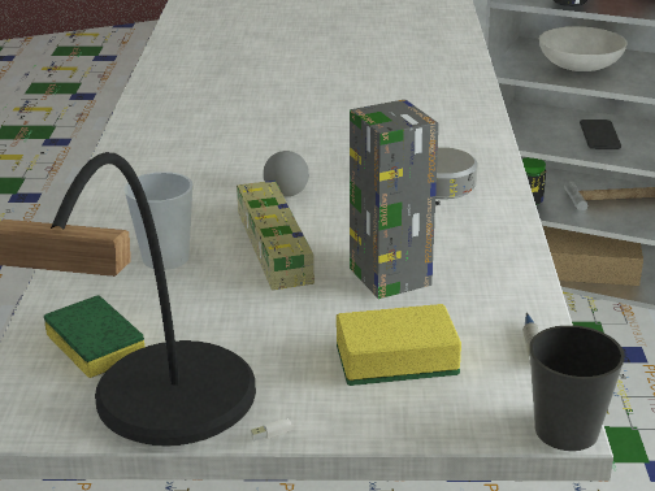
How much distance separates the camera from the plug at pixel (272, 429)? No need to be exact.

95 centimeters

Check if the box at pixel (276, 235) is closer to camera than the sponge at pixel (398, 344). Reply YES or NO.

NO

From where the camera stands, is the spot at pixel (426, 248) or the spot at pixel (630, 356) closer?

the spot at pixel (426, 248)

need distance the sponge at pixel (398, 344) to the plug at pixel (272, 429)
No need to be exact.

15 centimeters

